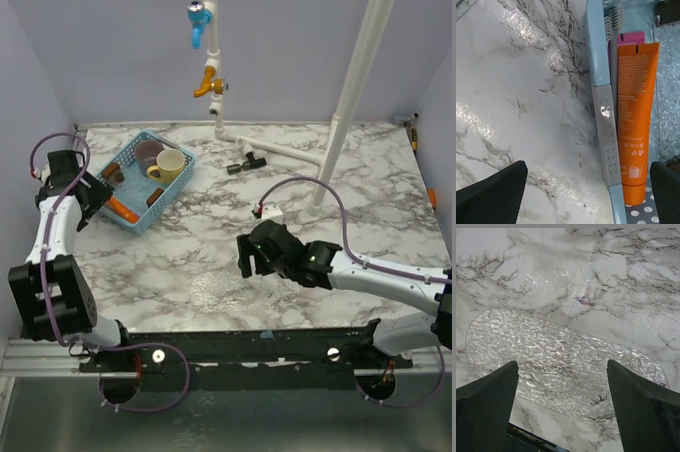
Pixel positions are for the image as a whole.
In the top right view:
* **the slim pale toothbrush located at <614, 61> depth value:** 22.4 centimetres
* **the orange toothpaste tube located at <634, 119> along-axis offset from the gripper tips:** 6.6 centimetres
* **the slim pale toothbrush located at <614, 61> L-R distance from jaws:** 2.2 centimetres right
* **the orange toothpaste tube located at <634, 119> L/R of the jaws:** right
